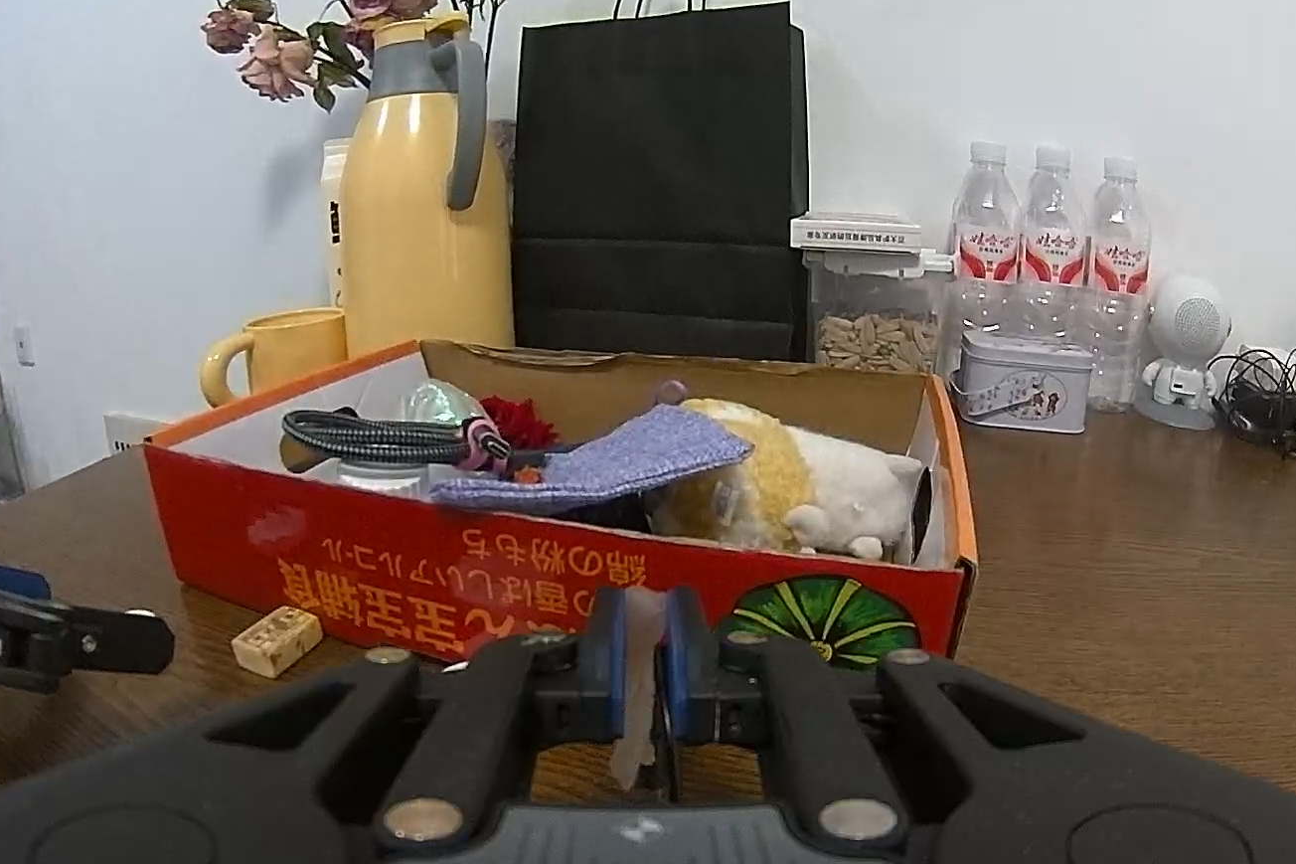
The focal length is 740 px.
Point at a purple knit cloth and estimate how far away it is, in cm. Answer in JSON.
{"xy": [668, 444], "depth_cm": 23.8}
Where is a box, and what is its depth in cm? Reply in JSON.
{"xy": [392, 570], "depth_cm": 23.7}
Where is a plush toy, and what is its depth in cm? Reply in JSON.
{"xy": [805, 489], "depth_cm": 25.0}
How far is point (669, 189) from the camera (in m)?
0.594
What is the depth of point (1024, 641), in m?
0.259
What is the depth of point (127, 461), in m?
0.458
